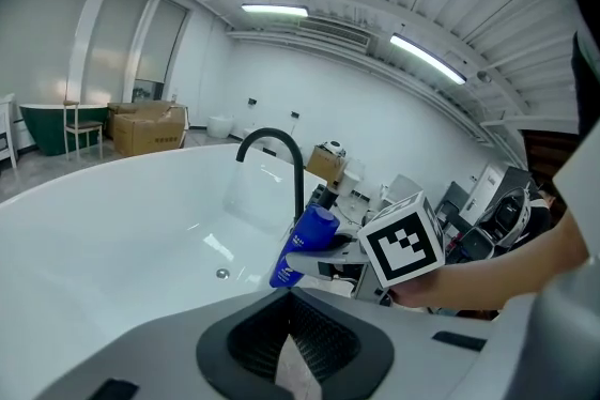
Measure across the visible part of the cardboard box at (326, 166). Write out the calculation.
Physical size ≈ 61.6 cm
Edge pixels: (311, 159), (340, 174)
Size in the image = √((340 - 311)² + (174 - 159)²) = 33 px
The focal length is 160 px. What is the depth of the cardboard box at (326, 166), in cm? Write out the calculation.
Depth = focal length · physical size / size in the image = 160 · 61.6 / 33 = 298.7 cm
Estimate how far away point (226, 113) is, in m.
3.871
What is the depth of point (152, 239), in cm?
67.2
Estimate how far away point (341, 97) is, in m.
2.953
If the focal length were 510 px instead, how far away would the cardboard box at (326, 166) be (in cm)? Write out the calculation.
Depth = focal length · physical size / size in the image = 510 · 61.6 / 33 = 952.0 cm
